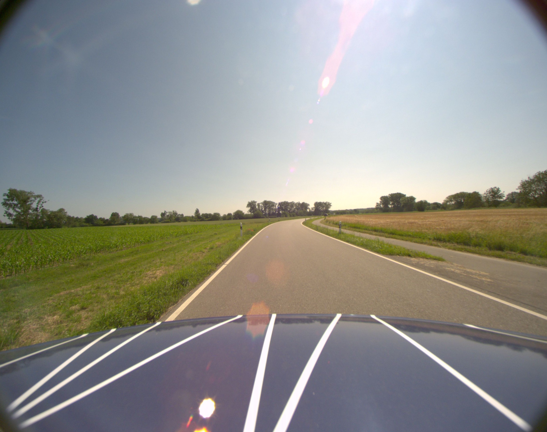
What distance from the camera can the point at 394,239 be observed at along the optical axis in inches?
507

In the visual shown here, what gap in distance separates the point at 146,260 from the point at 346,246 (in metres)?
11.1

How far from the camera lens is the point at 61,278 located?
8472 millimetres

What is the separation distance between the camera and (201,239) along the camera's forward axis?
20122mm

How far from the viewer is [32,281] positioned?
7.80 metres

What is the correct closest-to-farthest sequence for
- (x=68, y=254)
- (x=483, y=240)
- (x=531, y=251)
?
(x=531, y=251)
(x=483, y=240)
(x=68, y=254)

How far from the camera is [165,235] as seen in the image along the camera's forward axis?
24.0 meters

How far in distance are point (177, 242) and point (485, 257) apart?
20.7m

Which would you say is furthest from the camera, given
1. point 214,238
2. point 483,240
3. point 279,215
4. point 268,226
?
point 279,215

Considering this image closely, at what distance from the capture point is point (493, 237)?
812cm

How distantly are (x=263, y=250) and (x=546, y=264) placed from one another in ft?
31.3

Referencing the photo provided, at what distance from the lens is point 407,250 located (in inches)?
347

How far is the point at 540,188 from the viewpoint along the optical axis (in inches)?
3038

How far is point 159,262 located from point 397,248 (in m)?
12.3

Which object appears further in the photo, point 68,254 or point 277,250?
point 68,254

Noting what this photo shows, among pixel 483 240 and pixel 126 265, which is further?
pixel 126 265

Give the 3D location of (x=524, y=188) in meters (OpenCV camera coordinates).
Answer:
(103.71, -12.13, 79.83)

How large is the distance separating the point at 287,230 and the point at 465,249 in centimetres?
1405

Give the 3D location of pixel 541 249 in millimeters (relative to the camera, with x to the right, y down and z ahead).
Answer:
(9582, 1124, 6901)

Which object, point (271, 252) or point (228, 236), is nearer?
point (271, 252)

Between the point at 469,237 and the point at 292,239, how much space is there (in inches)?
360

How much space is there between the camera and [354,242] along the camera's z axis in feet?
32.8

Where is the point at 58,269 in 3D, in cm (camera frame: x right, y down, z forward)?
(-1061, 252, 943)
